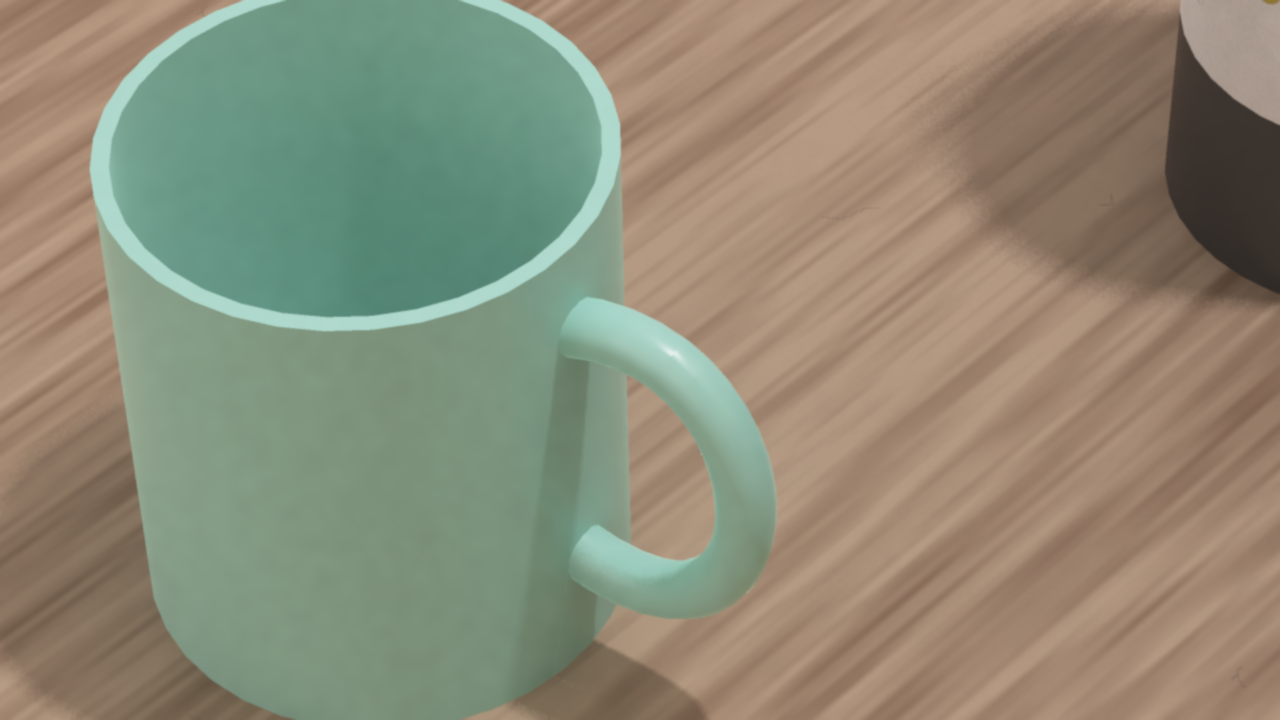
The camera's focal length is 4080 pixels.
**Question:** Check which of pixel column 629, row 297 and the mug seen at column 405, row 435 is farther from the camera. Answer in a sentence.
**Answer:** I think pixel column 629, row 297.

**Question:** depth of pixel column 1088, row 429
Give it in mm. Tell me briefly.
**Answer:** Close to 738 millimeters.

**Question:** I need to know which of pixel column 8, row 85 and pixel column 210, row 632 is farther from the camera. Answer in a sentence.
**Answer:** I'd go with pixel column 8, row 85.

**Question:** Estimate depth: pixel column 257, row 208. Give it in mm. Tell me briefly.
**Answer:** Close to 708 millimeters.

